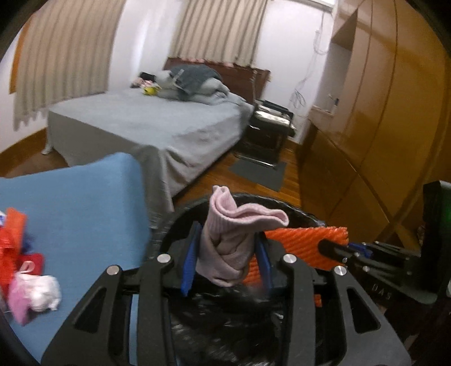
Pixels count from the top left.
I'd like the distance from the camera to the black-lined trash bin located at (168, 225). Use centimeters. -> Its depth is about 24.8 centimeters.
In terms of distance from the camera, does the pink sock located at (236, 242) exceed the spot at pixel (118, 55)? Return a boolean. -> False
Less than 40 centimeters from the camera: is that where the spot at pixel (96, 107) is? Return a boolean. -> False
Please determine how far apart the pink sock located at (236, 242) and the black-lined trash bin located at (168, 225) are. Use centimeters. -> Roughly 18.0 centimeters in a straight line.
